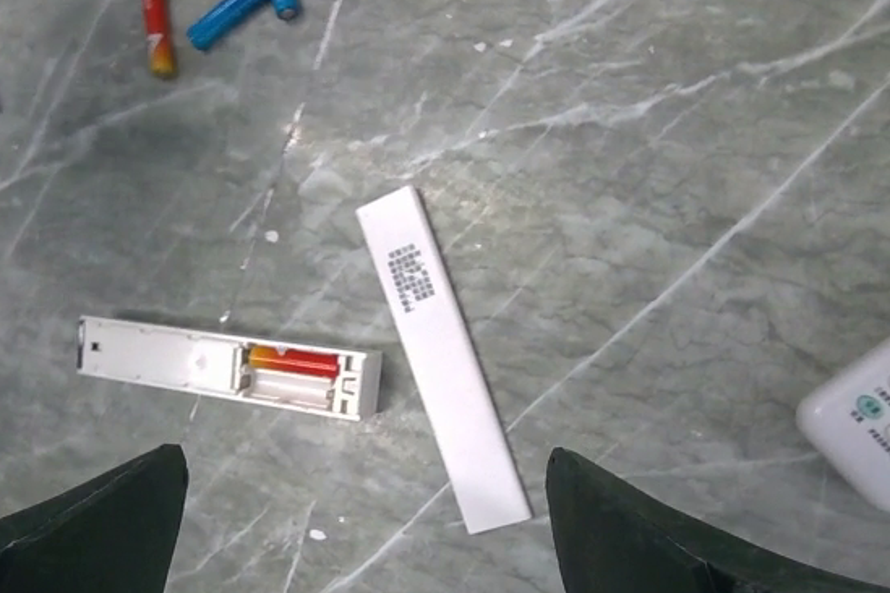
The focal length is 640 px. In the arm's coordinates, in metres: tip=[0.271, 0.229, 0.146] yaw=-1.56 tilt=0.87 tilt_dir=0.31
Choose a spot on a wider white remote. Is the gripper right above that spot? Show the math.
Wider white remote: at (861, 420)
Spot straight below the gripper: (480, 409)
Offset right in the image ≈ 0.133 m
Offset up in the image ≈ 0.002 m
Image right, in the arm's axes = (cos(yaw), sin(yaw)) = (cos(-1.56), sin(-1.56)) = (0.011, -1.000)
Image up, in the arm's axes = (-sin(yaw), cos(yaw)) = (1.000, 0.011)
Move = offset right × image right + offset up × image up = 0.133 × (0.011, -1.000) + 0.002 × (1.000, 0.011) = (0.003, -0.133) m
New position = tip + move = (0.271, 0.229) + (0.003, -0.133) = (0.274, 0.096) m
Distance to move = √(0.003² + (-0.133)²) = 0.133 m
Lined up (within 0.02 m)? 0.133 ≥ 0.02, so no
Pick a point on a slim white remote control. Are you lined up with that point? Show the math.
Slim white remote control: at (164, 352)
Spot straight below the gripper: (480, 409)
Offset right in the image ≈ -0.144 m
Offset up in the image ≈ 0.025 m
Image right, in the arm's axes = (cos(yaw), sin(yaw)) = (cos(-1.56), sin(-1.56)) = (0.011, -1.000)
Image up, in the arm's axes = (-sin(yaw), cos(yaw)) = (1.000, 0.011)
Move = offset right × image right + offset up × image up = -0.144 × (0.011, -1.000) + 0.025 × (1.000, 0.011) = (0.023, 0.144) m
New position = tip + move = (0.271, 0.229) + (0.023, 0.144) = (0.294, 0.373) m
Distance to move = √(0.023² + 0.144²) = 0.146 m
Lined up (within 0.02 m)? 0.146 ≥ 0.02, so no
